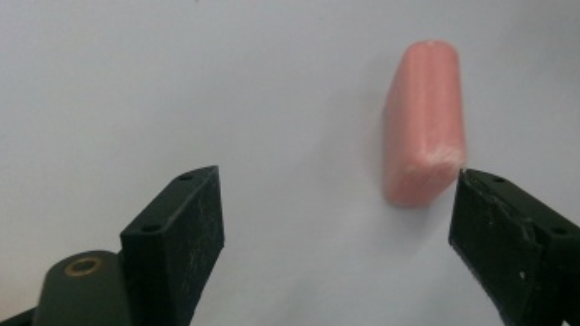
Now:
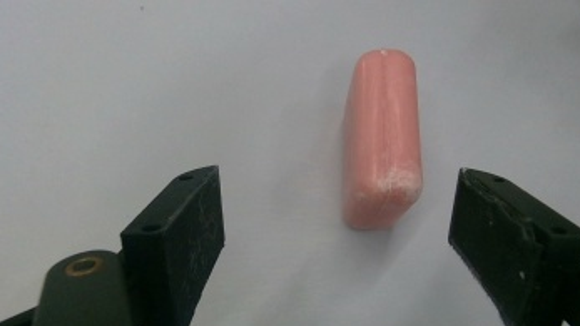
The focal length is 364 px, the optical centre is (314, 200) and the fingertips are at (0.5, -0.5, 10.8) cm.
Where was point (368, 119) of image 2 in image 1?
[417, 101]
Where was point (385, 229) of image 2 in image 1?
[422, 207]
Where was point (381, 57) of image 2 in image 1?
[428, 48]
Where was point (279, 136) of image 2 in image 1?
[324, 121]
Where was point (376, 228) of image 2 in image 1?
[415, 205]
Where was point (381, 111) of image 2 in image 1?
[429, 94]
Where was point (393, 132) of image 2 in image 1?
[440, 114]
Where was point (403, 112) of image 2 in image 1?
[449, 96]
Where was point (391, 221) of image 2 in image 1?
[430, 199]
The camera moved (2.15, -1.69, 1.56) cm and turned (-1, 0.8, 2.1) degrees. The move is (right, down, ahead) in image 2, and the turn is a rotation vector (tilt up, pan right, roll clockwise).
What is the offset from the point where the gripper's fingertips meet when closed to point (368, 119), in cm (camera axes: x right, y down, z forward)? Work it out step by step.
Same point in image 1: (417, 101)
Lens distortion: small
With the camera's turn undone = (417, 101) rotated by (1, -0.8, -2.1) degrees = (408, 91)
Disparity in x = 408 − 368 = 40 px
Pixels from centre = 408 − 314 = 94 px
Depth = (focal length × move right − pixels from centre × move ahead) / disparity = (364 × 2.15 − 94 × 1.56) / 40 = (782.6 − 146.64) / 40 = 635.96 / 40 = 15.9 cm
Right of the camera = (x − centre x) × depth / focal length = (368 − 314) × 15.9 / 364 = 2.4 cm
Down from the camera = (y − centre y) × depth / focal length = (119 − 200) × 15.9 / 364 = -3.5 cm
From the fingertips = (right, down, depth) − fingertips = (2.4, -3.5, 15.9) − (0.5, -0.5, 10.8) = (1.9, -3.0, 5.1) cm
If I closed now, would that point be between the fingertips? no
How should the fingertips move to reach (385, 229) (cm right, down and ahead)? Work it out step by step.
Same point in image 1: (422, 207)
Lens distortion: small
With the camera's turn undone = (422, 207) rotated by (1, -0.8, -2.1) degrees = (417, 197)
Disparity in x = 417 − 385 = 32 px
Pixels from centre = 417 − 314 = 103 px
Depth = (focal length × move right − pixels from centre × move ahead) / disparity = (364 × 2.15 − 103 × 1.56) / 32 = (782.6 − 160.68) / 32 = 621.92 / 32 = 19.4 cm
Right of the camera = (x − centre x) × depth / focal length = (385 − 314) × 19.4 / 364 = 3.8 cm
Down from the camera = (y − centre y) × depth / focal length = (229 − 200) × 19.4 / 364 = 1.5 cm
From the fingertips = (right, down, depth) − fingertips = (3.8, 1.5, 19.4) − (0.5, -0.5, 10.8) = (3.3, 2.0, 8.6) cm
If I closed now, would that point be between the fingertips? no
